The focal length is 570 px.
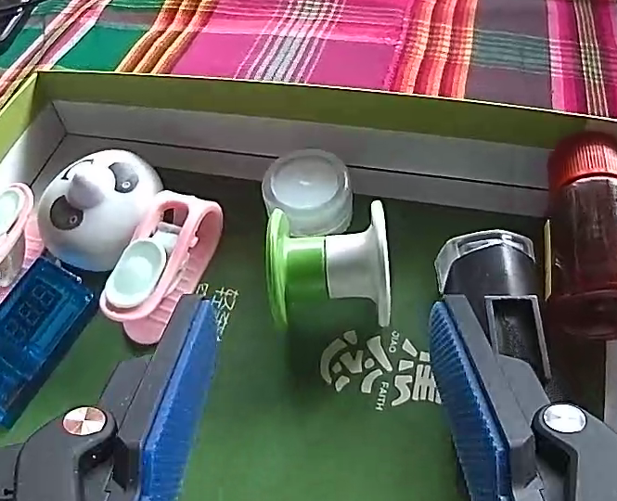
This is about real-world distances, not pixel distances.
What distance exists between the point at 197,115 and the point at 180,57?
71 mm

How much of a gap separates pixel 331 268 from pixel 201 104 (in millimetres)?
82

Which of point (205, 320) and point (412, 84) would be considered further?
point (412, 84)

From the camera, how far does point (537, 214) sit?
176 millimetres

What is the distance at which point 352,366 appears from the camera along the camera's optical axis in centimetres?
15.7

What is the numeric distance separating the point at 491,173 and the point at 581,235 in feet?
0.142

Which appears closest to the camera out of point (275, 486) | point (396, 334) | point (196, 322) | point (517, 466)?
point (517, 466)

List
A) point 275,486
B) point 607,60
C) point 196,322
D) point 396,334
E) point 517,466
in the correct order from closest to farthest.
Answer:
point 517,466 < point 196,322 < point 275,486 < point 396,334 < point 607,60

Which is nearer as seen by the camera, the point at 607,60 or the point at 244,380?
the point at 244,380

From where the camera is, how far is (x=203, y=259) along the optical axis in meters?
0.178

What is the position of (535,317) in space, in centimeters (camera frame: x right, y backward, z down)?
(5.6, -13.4, 1.8)

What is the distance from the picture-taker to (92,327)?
0.563ft

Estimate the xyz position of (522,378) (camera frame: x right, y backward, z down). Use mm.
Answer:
(37, -93, 23)

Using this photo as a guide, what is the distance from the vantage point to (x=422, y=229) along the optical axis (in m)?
0.181

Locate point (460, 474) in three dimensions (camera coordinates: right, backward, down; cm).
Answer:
(3.8, -13.6, 5.9)

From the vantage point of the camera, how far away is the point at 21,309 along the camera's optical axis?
0.529ft

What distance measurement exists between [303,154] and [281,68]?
2.97 inches

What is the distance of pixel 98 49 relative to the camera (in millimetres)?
261

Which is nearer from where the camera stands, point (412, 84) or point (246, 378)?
point (246, 378)

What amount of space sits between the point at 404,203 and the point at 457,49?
93 mm

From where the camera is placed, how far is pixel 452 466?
0.138 meters

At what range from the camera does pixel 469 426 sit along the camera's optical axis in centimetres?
9.1

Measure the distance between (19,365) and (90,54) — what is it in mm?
171
